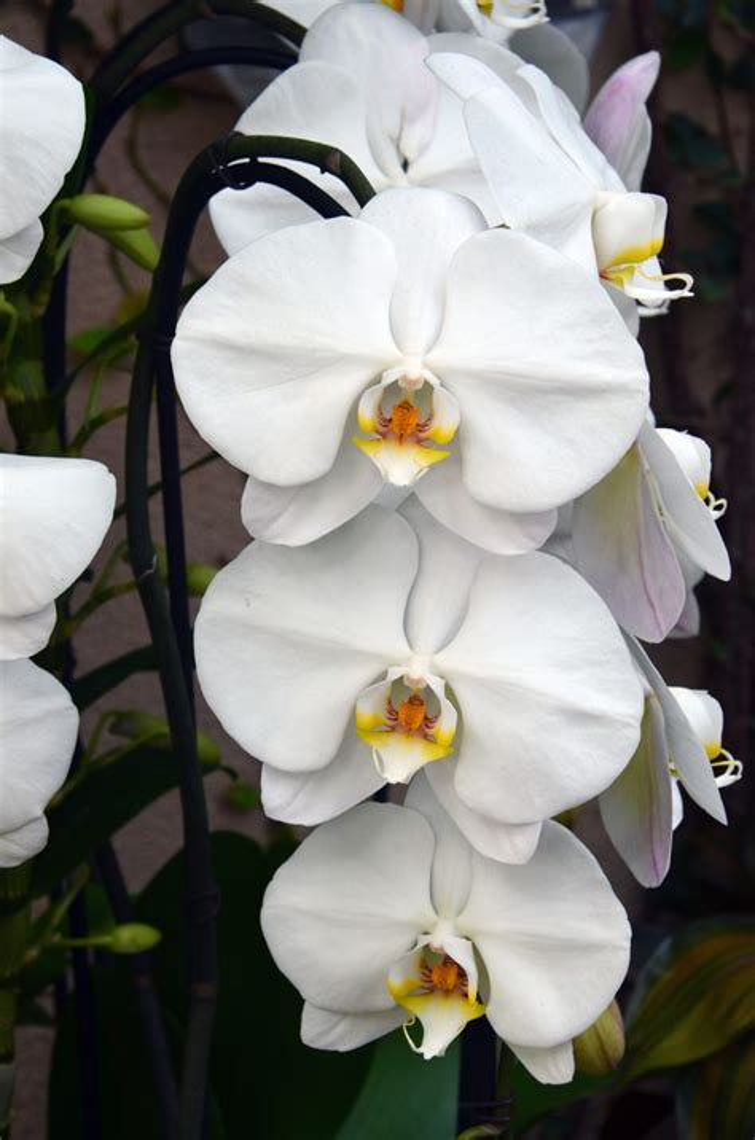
[request] At what distance from the camera does the orchid petal located at (532, 379) appear, in centimeters? Round it. Use a full sentence.
[reply] Along the camera's viewing axis, the orchid petal located at (532, 379) is 55 cm out.
[request] At what distance from the camera does the spot at (520, 707) appear, in centimeters? Round it. Use a full sentence.
[reply] Along the camera's viewing axis, the spot at (520, 707) is 56 cm out.
[request] At what distance from the camera does the spot at (502, 566) appear, in centimeters? Round it. Use a full sentence.
[reply] Along the camera's viewing axis, the spot at (502, 566) is 56 cm out.
